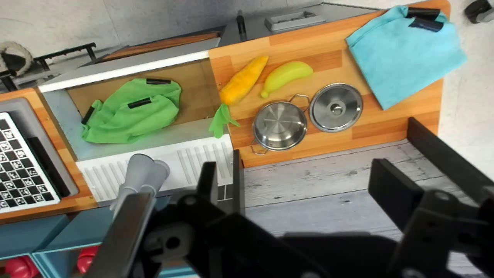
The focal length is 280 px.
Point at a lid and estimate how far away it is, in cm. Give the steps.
Location: (335, 111)
Edge pixels: (310, 107), (362, 107)
Apparent size = 362 - 310 = 52 px
True size ≈ 9.3 cm
Distance = focal length · true size / apparent size = 280 · 9.3 / 52 = 50.1 cm
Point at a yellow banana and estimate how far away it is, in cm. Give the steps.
Location: (295, 70)
Edge pixels: (264, 86), (307, 64)
Apparent size = √((307 - 264)² + (86 - 64)²) = 48 px
True size ≈ 7.9 cm
Distance = focal length · true size / apparent size = 280 · 7.9 / 48 = 46.1 cm
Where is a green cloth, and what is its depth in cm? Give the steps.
Location: (119, 124)
Edge pixels: (82, 135), (180, 87)
Apparent size = √((180 - 82)² + (135 - 87)²) = 109 px
True size ≈ 23.4 cm
Distance = focal length · true size / apparent size = 280 · 23.4 / 109 = 60.1 cm
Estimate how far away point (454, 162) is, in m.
0.418
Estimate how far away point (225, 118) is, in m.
0.503
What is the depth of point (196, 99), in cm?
61.1
